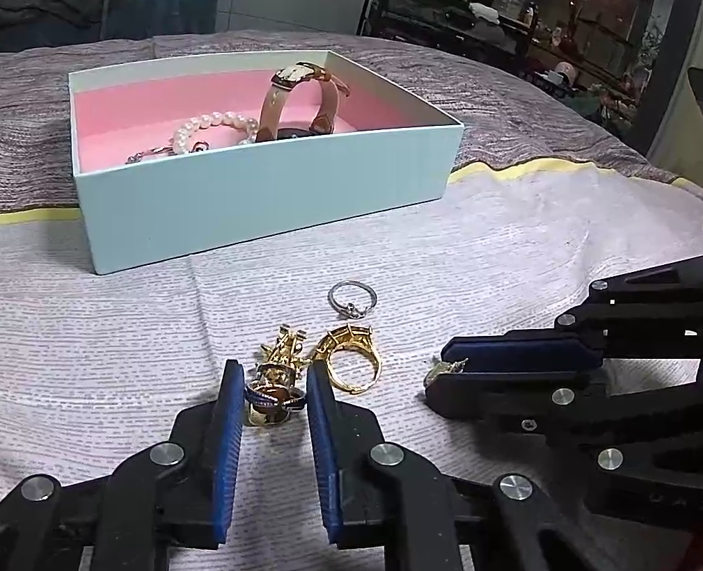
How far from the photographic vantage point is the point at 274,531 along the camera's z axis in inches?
4.01

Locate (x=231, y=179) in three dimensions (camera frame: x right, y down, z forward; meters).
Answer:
(-0.047, -0.042, 0.162)

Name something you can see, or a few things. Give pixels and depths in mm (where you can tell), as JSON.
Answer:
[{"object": "pearl bracelet", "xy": [213, 126]}, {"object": "tan-strapped watch", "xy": [305, 97], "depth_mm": 317}, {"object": "gold ring", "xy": [349, 359]}, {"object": "silver ring", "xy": [351, 298]}, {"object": "light-blue box", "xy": [266, 202], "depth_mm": 181}, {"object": "gold brooch", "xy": [285, 347], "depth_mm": 144}]

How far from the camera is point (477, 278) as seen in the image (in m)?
0.201

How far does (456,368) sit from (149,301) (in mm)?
118

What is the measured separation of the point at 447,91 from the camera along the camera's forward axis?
1.406 ft

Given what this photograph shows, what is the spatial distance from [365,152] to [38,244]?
0.522 ft

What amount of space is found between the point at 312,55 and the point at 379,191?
154 millimetres

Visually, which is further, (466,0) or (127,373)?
(466,0)

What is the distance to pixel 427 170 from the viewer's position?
0.228m

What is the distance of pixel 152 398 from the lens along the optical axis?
122 mm

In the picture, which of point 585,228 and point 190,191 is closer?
point 190,191

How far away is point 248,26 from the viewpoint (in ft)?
4.195

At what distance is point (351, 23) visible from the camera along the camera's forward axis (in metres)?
1.274

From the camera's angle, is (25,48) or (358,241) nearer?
(358,241)

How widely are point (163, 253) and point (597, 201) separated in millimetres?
310

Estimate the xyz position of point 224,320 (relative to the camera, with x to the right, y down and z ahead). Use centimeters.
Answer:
(-4.7, 1.3, 15.3)

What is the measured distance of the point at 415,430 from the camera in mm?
137
